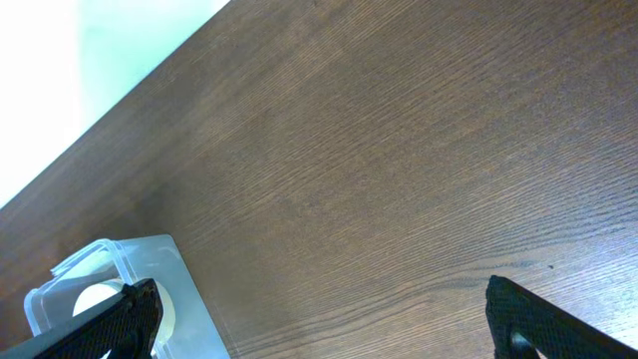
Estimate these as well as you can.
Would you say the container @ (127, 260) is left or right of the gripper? Left
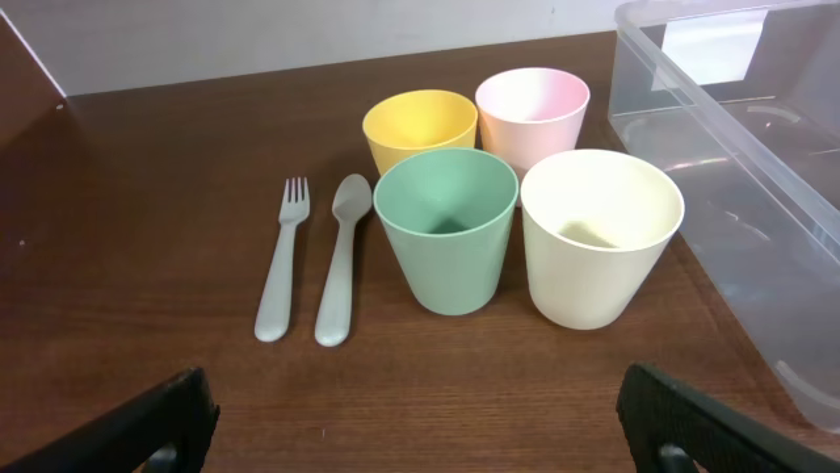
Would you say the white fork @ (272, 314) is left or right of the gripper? Left
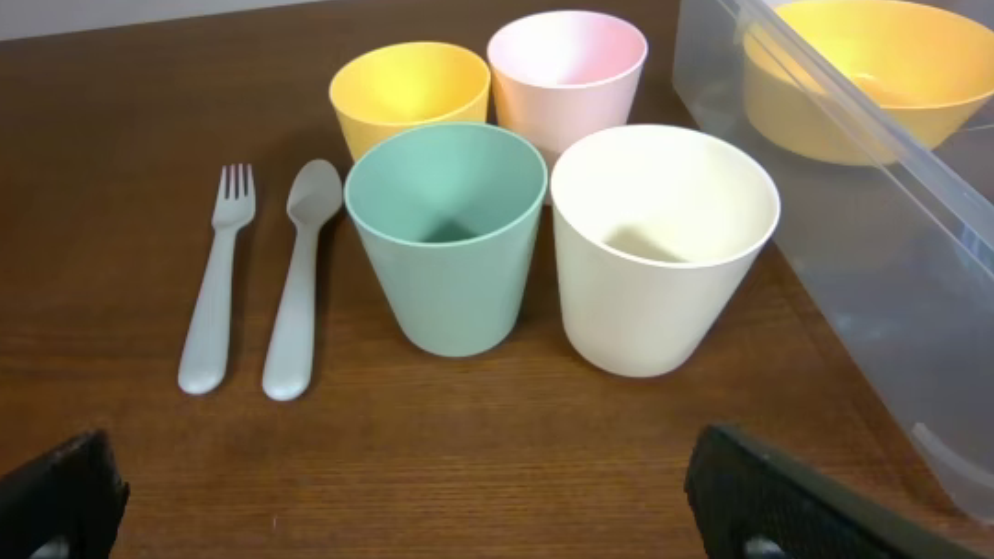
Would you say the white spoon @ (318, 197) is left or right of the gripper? Left
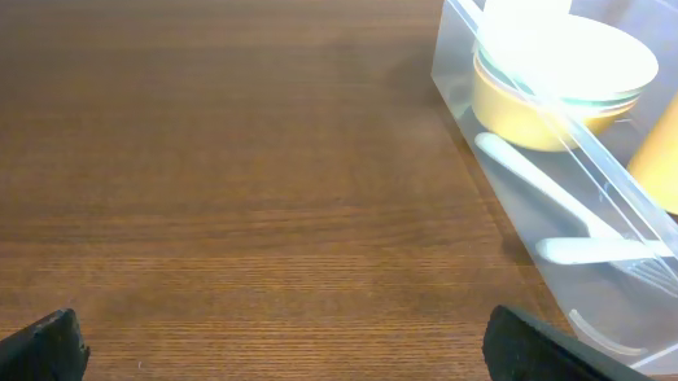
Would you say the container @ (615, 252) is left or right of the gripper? Right
